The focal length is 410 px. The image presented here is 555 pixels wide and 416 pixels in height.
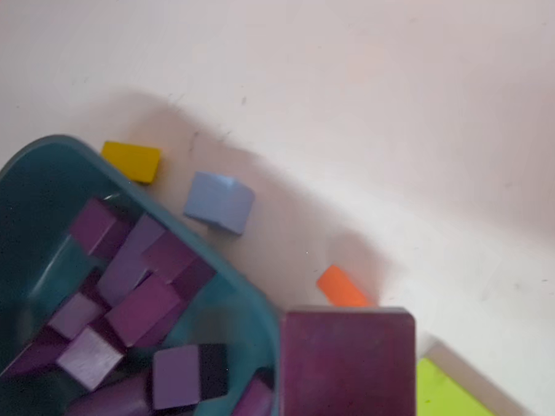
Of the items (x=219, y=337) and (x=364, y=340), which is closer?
(x=364, y=340)

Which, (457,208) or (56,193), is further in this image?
(56,193)

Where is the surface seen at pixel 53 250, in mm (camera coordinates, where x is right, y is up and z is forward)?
(-169, -31, 353)

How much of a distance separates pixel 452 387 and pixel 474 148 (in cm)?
13.2

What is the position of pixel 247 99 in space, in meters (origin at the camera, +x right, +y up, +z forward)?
(-0.020, 0.077, 0.324)

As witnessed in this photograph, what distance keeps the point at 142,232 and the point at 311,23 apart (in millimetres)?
190

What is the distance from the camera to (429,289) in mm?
232

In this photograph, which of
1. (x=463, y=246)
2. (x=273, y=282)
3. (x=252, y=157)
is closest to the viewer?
(x=463, y=246)

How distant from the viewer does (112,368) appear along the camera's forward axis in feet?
0.91

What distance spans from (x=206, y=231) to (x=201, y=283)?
3.8cm

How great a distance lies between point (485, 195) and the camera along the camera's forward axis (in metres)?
0.23

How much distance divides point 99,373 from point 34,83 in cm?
28.0

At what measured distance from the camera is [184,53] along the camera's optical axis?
0.36 metres

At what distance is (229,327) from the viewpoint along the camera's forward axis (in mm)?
278

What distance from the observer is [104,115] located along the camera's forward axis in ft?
1.25

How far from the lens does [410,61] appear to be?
0.28m

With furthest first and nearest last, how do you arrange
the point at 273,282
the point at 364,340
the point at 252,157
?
1. the point at 252,157
2. the point at 273,282
3. the point at 364,340

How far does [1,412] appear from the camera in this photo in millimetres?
285

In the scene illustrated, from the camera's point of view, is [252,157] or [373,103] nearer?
[373,103]

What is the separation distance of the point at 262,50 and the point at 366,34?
0.271 ft

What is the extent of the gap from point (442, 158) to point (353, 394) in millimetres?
196

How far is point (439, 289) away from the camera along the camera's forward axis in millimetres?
229

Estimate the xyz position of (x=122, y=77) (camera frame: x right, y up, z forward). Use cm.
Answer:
(-12.9, 10.4, 38.5)
